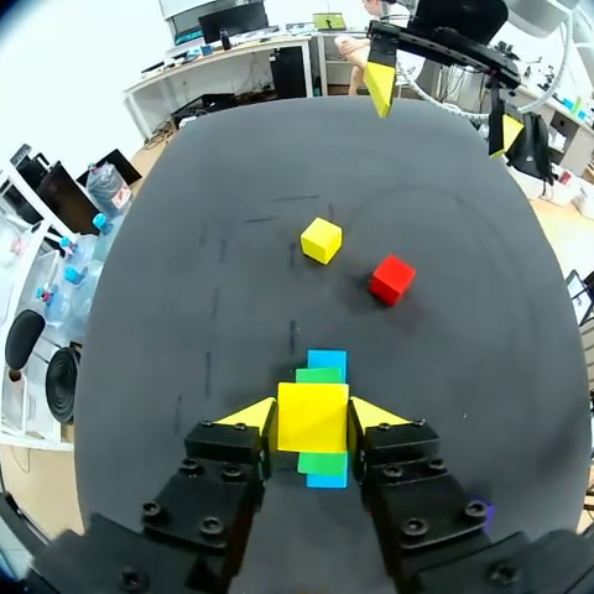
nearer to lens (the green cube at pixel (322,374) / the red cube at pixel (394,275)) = The green cube
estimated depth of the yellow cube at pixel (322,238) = 10 in
